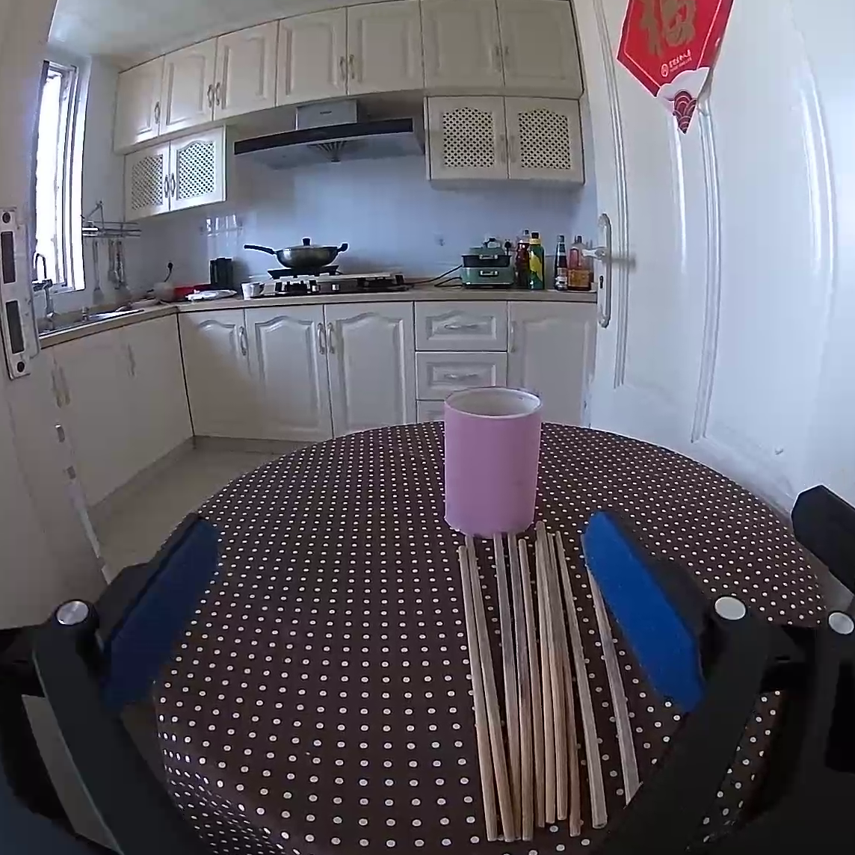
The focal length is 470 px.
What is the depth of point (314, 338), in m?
1.824
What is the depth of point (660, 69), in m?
0.522
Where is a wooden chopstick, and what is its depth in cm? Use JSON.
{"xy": [570, 606], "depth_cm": 24.0}
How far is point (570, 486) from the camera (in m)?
0.391
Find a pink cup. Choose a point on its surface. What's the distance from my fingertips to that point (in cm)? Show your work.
Where the fingertips would meet: pixel (402, 506), depth ≈ 13.1 cm
Pink cup: pixel (492, 427), depth ≈ 31.9 cm
Forward = object depth − fingertip depth = 31.9 − 13.1 = 18.8 cm
Right of the fingertips ≈ 6.2 cm
Down from the fingertips ≈ -0.6 cm
Straight-line distance = √(forward² + right² + down²) = √(18.8² + 6.2² + (-0.6)²) = 19.8 cm
